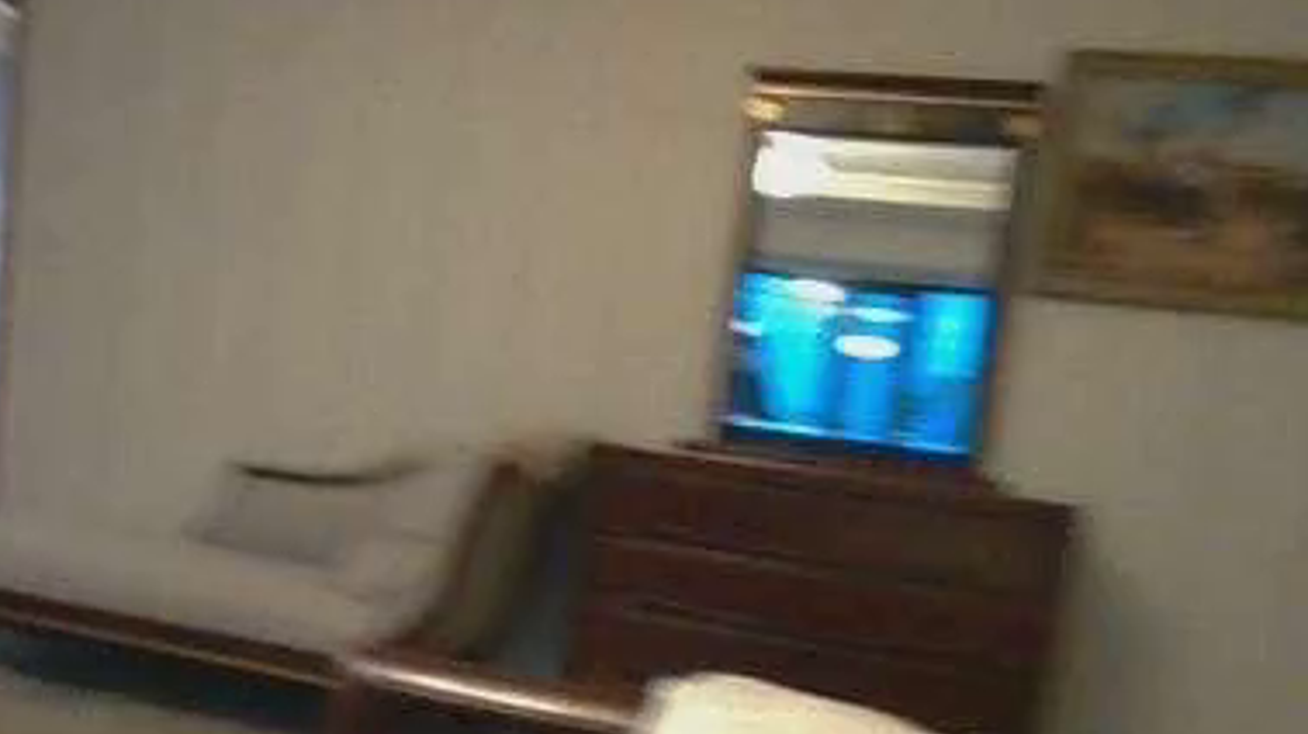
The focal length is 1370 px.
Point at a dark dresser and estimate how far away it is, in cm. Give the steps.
Location: (901, 593)
Edges: (585, 550), (1058, 621)
Apparent span = √((1058 - 585)² + (621 - 550)²) = 478 px
Actual span ≈ 108.7 cm
Depth = focal length · actual span / apparent span = 1370 · 108.7 / 478 = 311.5 cm
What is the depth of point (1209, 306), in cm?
329.2
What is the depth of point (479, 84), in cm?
377.1
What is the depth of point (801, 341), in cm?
355.9
